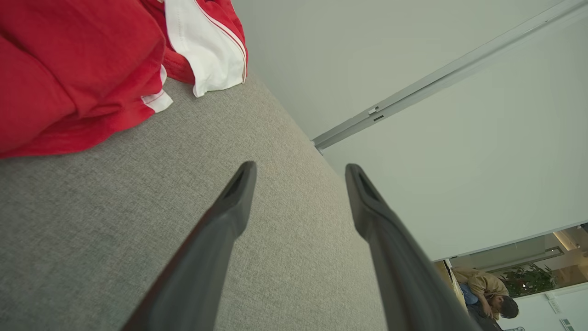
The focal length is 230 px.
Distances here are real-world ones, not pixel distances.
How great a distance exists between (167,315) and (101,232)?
4.10 inches

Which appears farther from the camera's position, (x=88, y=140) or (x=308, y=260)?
(x=308, y=260)

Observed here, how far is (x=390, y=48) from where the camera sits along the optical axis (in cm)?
55.5

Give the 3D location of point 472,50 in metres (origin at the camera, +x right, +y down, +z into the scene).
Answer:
(0.445, -0.270, 0.537)

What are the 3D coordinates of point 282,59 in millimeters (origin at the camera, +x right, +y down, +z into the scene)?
(-27, -264, 594)

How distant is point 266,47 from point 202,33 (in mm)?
394

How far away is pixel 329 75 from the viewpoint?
0.616 metres

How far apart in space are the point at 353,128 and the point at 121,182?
67.4 centimetres

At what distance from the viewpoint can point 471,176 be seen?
77.4cm

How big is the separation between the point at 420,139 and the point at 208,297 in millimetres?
800

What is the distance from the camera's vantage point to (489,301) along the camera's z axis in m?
1.784

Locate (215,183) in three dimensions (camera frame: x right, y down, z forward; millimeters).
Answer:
(-68, 21, 195)

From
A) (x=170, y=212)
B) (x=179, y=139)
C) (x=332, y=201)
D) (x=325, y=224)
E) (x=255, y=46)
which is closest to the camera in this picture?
(x=170, y=212)

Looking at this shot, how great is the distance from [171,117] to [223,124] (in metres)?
0.058

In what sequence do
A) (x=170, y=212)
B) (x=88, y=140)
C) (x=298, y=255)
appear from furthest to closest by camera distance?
(x=298, y=255) → (x=170, y=212) → (x=88, y=140)

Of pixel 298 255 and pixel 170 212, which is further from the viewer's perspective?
pixel 298 255

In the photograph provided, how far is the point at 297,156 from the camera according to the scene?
347 millimetres

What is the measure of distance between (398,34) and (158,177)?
1.970ft

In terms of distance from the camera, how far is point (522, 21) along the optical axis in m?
0.483

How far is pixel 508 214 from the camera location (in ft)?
2.770

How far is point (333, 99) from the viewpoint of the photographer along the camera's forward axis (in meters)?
0.665

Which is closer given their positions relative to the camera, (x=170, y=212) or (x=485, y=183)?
(x=170, y=212)

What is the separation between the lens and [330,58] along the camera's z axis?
1.916 feet
